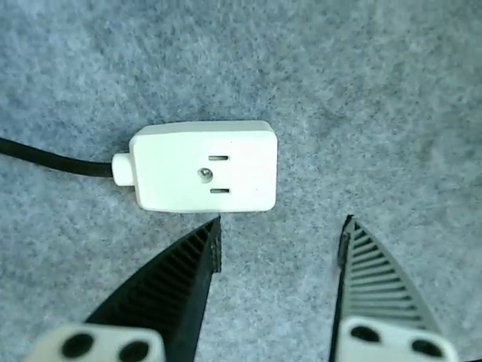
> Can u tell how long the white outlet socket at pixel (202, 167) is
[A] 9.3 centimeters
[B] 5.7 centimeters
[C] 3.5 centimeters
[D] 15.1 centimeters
B
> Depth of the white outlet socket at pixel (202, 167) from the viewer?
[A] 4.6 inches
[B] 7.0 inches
A
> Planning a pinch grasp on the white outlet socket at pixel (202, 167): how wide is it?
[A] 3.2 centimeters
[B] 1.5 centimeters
A
